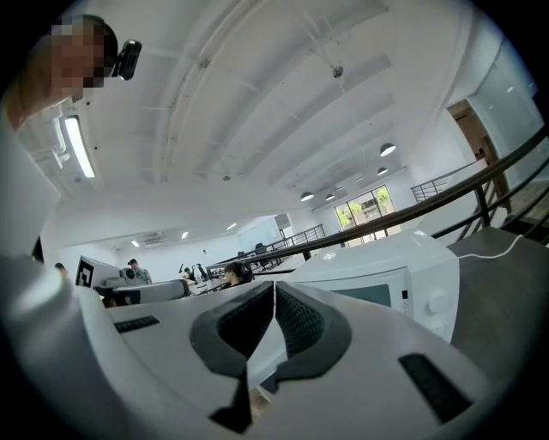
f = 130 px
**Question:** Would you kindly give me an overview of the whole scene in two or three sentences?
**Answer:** The photo shows a large, bright room with white walls and a white ceiling, lit by hanging lamps and light fixtures, with windows in the background. A dark railing curves along the right side, near a glossy white object with a greyish panel. A person with a blurred face is at the upper left, and other people can be seen farther back, beyond the gripper's dark jaws.

**Question:** Which is farther from the spot the photo was taken from, the spot at x=324, y=134 or the spot at x=287, y=217?
**Answer:** The spot at x=287, y=217 is the farther one.

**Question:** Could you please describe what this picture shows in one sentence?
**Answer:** A fisheye view from a gripper with dark, textured jaws shows a bright white indoor space with a dark railing, a white machine-like object and a few people.

**Question:** Give me the range from the camera to the spot at x=376, y=130.
**Answer:** It's 342 cm away.

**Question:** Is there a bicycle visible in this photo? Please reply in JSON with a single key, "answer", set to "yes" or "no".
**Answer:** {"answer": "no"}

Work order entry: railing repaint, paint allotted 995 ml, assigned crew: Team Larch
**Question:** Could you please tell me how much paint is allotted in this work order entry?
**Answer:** 995 ml

